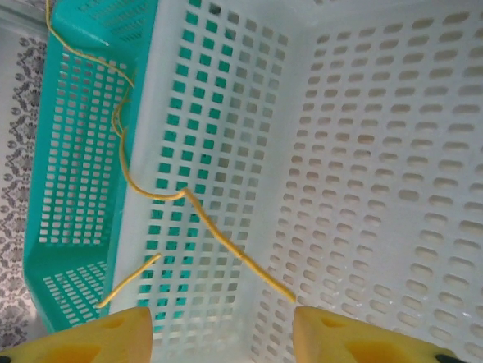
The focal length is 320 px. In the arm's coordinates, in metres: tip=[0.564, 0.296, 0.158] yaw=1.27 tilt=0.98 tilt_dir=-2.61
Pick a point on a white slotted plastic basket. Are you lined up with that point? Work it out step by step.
White slotted plastic basket: pixel (385, 164)
Where the gripper would land if lowered vertically: (394, 285)
Offset right in the image ≈ 0.001 m
Offset up in the image ≈ 0.069 m
Image right, in the arm's axes = (cos(yaw), sin(yaw)) = (cos(1.27), sin(1.27)) = (0.296, 0.955)
Image up, in the arm's axes = (-sin(yaw), cos(yaw)) = (-0.955, 0.296)
Move = offset right · image right + offset up · image up = 0.001 · (0.296, 0.955) + 0.069 · (-0.955, 0.296) = (-0.066, 0.021) m
New position = tip + move = (0.564, 0.296) + (-0.066, 0.021) = (0.498, 0.317) m
Length of the move = √((-0.066)² + 0.021²) = 0.069 m
Lined up (within 0.02 m)? 0.069 ≥ 0.02, so no
